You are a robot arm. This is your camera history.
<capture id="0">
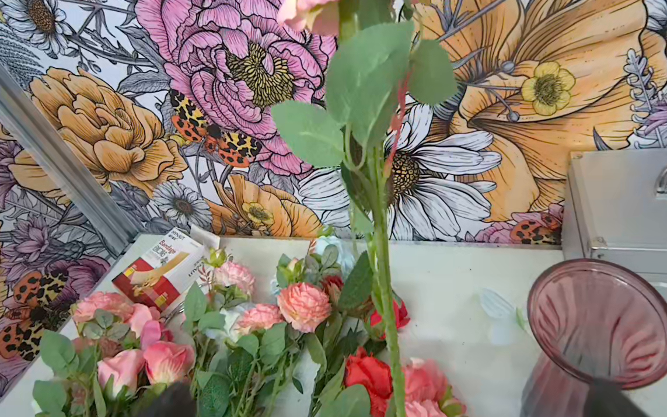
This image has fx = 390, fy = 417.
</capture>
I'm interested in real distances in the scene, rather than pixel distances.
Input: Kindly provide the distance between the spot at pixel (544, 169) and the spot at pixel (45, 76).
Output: 79cm
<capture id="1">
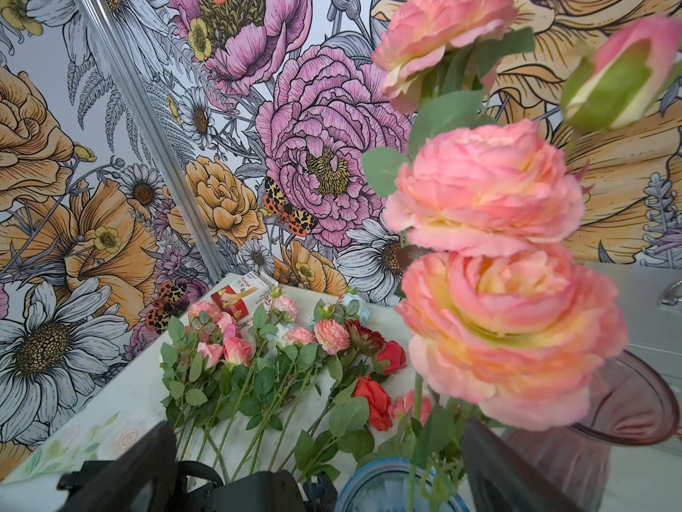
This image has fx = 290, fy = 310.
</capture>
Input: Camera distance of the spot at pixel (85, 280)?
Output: 60cm
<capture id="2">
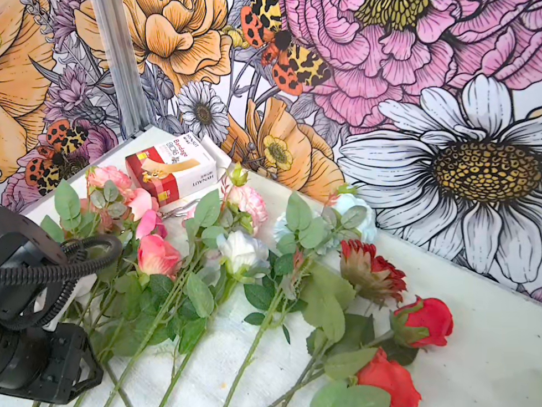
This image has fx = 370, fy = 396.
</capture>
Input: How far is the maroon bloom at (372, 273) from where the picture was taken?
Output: 46cm
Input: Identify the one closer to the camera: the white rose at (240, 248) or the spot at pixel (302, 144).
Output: the white rose at (240, 248)
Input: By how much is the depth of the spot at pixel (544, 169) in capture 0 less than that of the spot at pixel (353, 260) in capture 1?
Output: 18cm
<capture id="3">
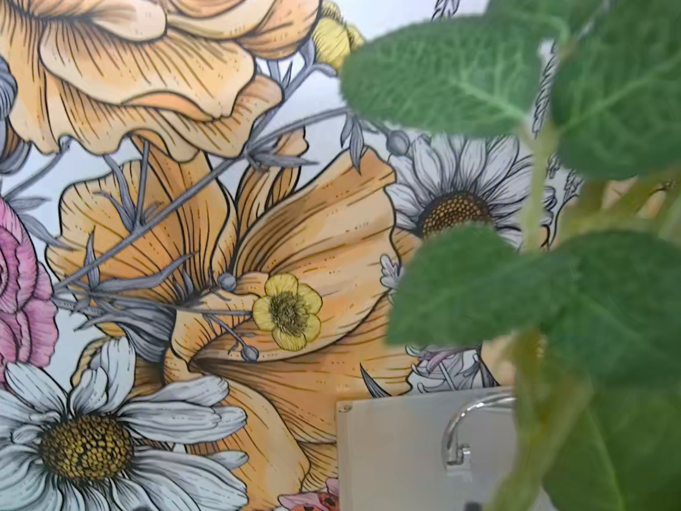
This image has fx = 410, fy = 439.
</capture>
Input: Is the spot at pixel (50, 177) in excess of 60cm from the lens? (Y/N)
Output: N
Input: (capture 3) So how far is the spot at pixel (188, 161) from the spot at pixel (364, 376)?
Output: 22cm
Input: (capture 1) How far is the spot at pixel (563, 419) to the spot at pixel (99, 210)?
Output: 83cm
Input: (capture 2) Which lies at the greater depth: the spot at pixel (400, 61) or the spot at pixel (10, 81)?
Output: the spot at pixel (10, 81)
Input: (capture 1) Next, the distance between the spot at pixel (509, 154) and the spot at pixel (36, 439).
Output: 92cm
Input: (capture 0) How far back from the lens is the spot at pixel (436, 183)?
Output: 59cm
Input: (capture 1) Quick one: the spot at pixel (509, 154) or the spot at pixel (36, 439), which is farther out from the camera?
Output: the spot at pixel (36, 439)
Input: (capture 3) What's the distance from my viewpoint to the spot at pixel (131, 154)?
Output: 30cm
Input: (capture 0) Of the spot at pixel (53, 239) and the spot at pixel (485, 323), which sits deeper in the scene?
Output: the spot at pixel (53, 239)
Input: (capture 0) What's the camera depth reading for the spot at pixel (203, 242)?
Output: 78cm
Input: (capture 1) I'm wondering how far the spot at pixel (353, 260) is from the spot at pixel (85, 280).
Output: 62cm
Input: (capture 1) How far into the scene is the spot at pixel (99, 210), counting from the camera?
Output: 62cm
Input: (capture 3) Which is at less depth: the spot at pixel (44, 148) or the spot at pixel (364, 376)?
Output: the spot at pixel (44, 148)
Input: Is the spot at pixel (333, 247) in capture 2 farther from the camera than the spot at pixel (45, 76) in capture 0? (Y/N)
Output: N
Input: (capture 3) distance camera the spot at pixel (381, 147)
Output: 30cm
